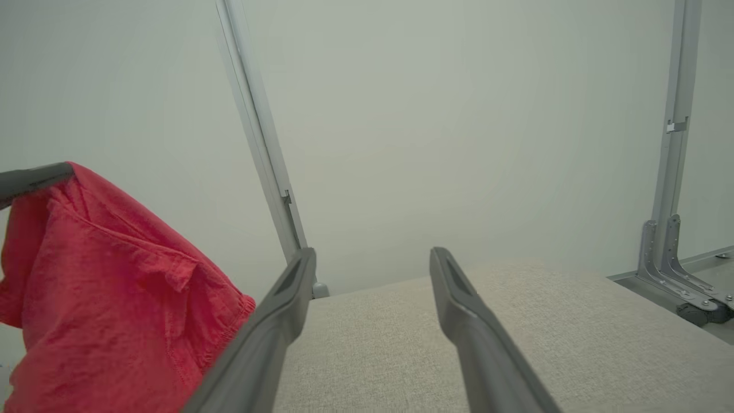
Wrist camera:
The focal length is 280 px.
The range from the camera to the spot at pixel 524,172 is 69.4 cm.
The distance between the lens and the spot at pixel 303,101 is 62.2 cm.
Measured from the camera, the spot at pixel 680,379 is 20.5 cm away.
